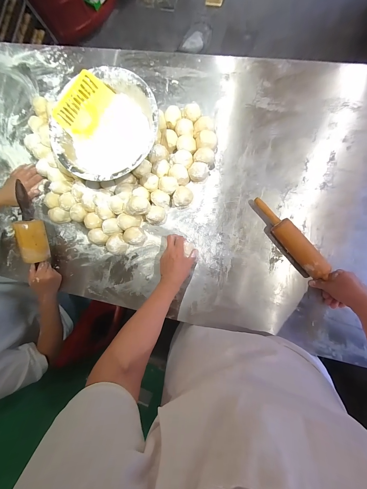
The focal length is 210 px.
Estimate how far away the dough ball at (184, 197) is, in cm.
58.8
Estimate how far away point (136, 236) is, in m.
0.583
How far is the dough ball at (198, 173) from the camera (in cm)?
58.6
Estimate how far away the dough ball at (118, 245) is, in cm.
60.8
